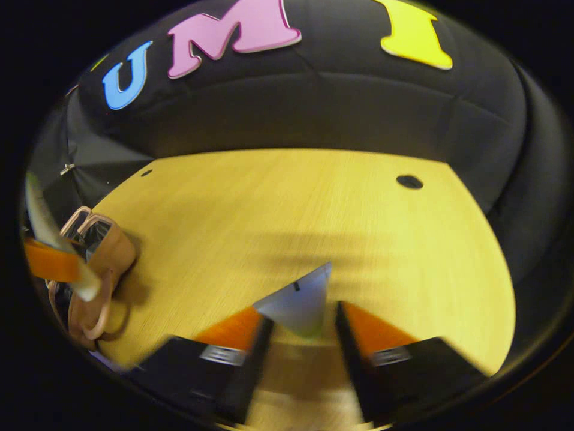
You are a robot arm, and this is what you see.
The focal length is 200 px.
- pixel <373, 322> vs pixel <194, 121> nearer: Pixel <373, 322>
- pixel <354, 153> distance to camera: 43 centimeters
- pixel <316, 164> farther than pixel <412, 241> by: 19 centimeters
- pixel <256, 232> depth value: 27 centimeters
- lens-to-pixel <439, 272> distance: 16 centimeters
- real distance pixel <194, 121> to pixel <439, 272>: 66 centimeters
